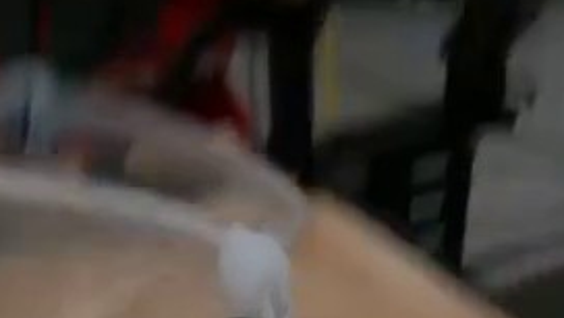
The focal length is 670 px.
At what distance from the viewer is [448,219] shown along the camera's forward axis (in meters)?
0.79

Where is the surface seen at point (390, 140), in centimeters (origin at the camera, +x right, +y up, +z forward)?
(11.5, 1.8, 75.3)

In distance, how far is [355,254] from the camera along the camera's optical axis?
1.804 feet

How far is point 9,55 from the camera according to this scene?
7.61 inches

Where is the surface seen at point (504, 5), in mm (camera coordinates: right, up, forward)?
(223, 154, 739)

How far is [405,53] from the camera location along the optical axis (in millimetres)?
4278

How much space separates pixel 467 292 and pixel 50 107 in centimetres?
37.4

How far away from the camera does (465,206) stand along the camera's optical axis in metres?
0.80

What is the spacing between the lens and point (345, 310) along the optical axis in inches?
18.62

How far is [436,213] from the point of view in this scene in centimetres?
78.4

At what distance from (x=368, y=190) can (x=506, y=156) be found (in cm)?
229.1

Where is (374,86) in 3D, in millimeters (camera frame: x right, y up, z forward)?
(502, 397, 3946)

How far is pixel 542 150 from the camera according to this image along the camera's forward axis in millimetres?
2913

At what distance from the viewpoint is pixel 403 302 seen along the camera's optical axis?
48.1cm
